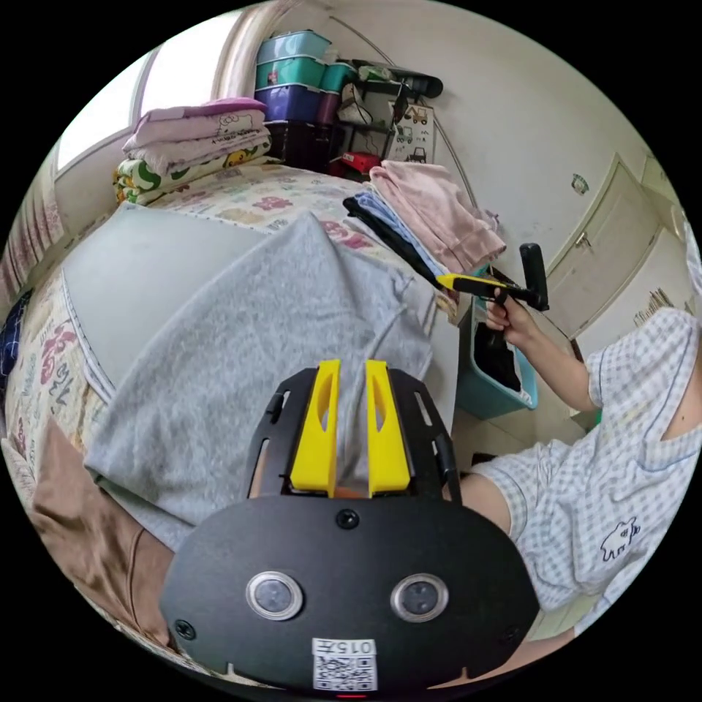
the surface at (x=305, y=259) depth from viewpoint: 41.4 centimetres.
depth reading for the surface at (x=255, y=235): 50.5 centimetres.
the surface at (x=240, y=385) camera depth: 26.6 centimetres.
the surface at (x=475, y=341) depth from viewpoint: 94.5 centimetres.
